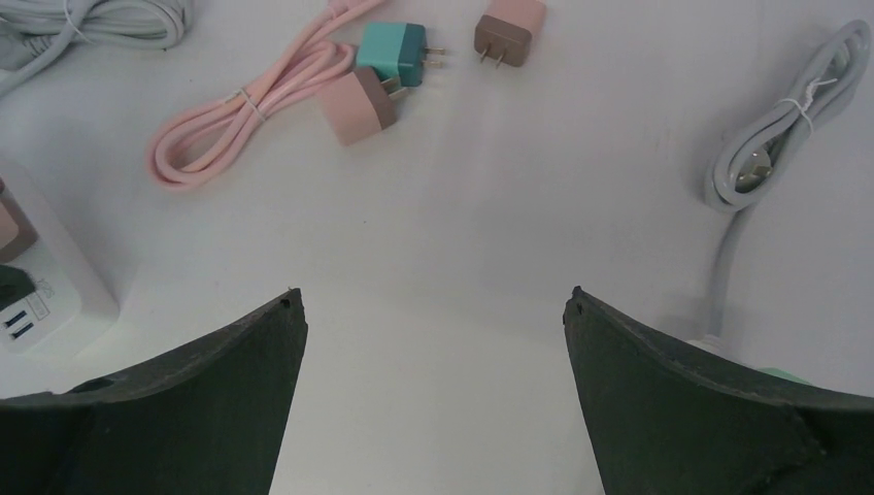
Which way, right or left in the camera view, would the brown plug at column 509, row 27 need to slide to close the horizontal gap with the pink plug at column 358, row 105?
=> Left
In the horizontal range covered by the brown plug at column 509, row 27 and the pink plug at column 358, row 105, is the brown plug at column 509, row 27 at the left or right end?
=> Right
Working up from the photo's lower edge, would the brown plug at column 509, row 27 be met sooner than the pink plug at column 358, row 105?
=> No
